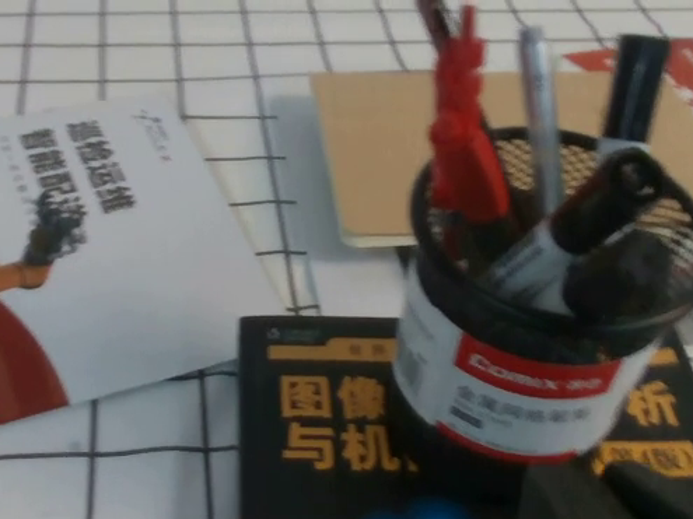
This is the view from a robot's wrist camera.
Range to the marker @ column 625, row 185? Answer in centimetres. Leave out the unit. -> 20.3
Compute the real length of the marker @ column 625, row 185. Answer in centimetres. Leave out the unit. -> 5.7
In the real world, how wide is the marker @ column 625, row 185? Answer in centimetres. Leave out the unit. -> 1.4
